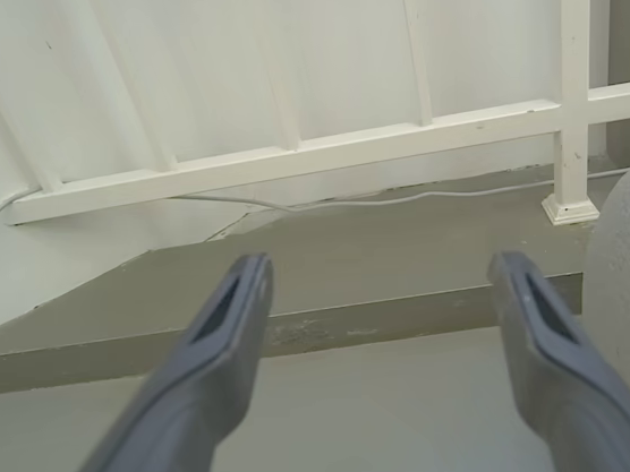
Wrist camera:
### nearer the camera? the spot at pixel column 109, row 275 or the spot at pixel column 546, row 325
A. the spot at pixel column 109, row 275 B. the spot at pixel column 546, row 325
B

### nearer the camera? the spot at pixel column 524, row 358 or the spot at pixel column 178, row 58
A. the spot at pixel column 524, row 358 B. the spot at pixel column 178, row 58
A

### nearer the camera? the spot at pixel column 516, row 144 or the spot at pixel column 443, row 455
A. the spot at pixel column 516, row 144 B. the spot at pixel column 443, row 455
B

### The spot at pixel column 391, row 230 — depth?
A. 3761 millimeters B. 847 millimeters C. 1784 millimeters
B

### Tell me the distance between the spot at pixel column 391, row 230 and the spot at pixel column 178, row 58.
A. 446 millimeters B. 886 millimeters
A

